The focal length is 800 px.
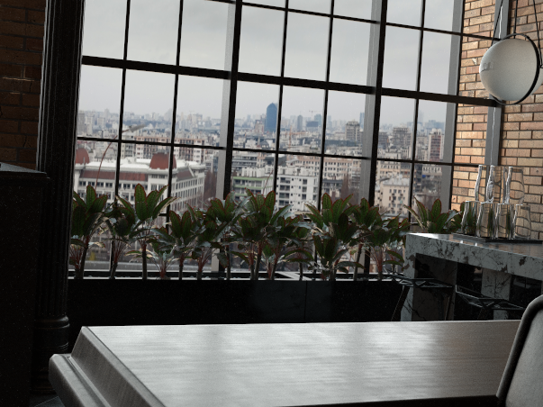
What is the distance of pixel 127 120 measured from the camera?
552cm

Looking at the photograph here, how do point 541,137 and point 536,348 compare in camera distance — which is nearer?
point 536,348

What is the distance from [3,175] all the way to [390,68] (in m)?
4.01

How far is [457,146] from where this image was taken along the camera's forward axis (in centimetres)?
676

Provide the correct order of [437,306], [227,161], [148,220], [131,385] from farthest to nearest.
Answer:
[227,161] > [148,220] > [437,306] > [131,385]

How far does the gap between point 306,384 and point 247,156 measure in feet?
18.3

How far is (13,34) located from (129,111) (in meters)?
0.97

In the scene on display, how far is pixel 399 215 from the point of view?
6.09 meters

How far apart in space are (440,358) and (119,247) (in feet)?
17.2

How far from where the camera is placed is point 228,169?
5791mm

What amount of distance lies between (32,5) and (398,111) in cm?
300

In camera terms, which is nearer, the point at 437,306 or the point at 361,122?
the point at 437,306

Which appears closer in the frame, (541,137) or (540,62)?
(540,62)

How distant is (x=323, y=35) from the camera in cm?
614

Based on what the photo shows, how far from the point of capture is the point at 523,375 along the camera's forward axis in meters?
0.37

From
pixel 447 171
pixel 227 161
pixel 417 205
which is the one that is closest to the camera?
pixel 227 161

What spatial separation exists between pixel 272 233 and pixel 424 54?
2131 millimetres

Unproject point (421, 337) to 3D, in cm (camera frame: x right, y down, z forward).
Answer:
(9, 8, 51)

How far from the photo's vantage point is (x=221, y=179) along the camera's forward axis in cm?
583

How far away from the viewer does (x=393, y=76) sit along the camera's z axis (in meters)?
6.44

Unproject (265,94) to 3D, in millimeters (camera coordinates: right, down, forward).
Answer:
(-48, -819, 5967)

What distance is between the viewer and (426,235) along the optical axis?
4.62m

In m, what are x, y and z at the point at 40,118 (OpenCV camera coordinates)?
(-1.20, -0.44, 4.05)
